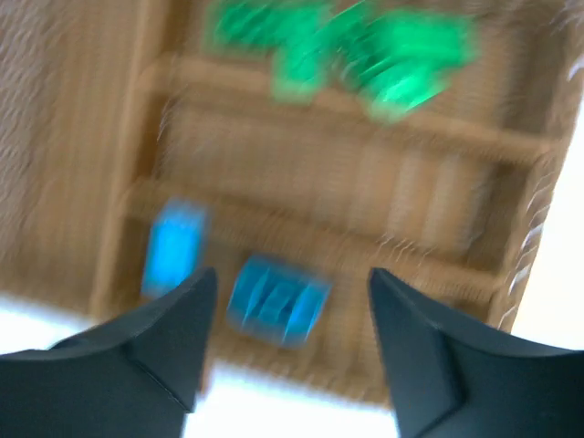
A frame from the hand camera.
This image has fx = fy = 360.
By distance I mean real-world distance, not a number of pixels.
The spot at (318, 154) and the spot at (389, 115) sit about 6 cm from each other.
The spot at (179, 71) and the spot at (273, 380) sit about 24 cm from each other.
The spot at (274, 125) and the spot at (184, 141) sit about 7 cm from each other.
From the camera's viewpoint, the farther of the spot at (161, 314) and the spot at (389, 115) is the spot at (389, 115).
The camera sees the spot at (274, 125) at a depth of 28 cm.
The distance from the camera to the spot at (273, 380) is 27 cm.
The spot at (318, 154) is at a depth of 28 cm.
